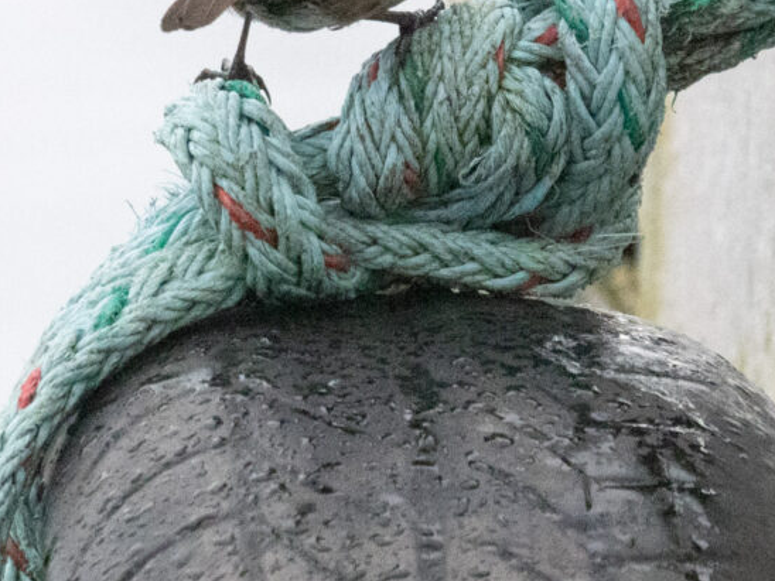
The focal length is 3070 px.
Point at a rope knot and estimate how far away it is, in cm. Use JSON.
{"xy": [451, 140], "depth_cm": 89.4}
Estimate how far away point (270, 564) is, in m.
0.798
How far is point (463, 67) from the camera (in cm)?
90.3
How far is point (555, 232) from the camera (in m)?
0.910
